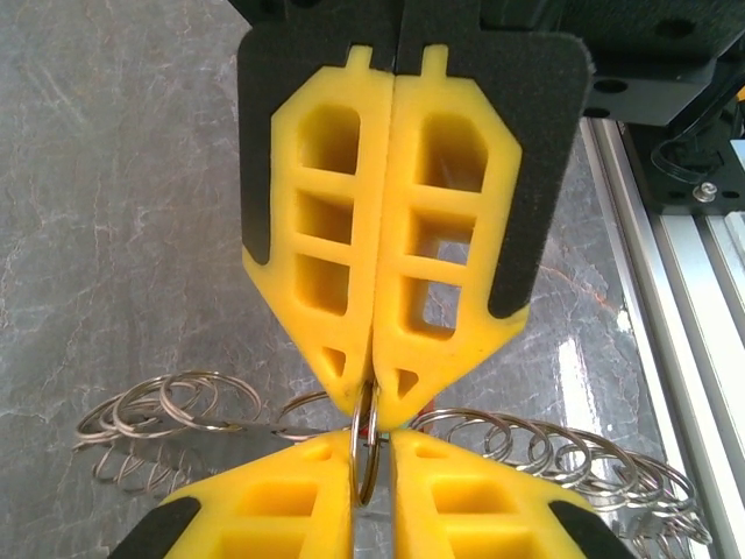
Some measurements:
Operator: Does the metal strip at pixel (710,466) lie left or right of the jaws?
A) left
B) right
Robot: B
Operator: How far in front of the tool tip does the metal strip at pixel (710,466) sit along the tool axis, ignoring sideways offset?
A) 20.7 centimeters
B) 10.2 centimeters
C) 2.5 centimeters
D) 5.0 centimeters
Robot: B
